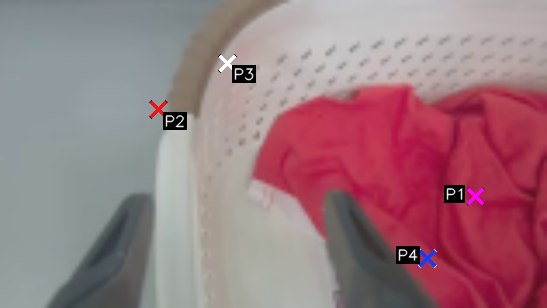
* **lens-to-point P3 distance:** 18 centimeters
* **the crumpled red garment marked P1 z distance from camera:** 26 centimeters
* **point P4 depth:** 24 centimeters
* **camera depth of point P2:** 30 centimeters
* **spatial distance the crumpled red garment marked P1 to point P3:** 17 centimeters
